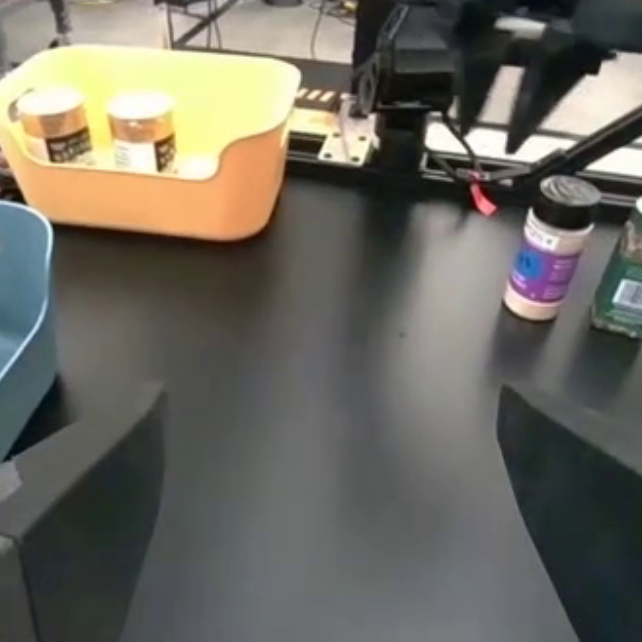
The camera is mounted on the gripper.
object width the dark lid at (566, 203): 40 millimetres
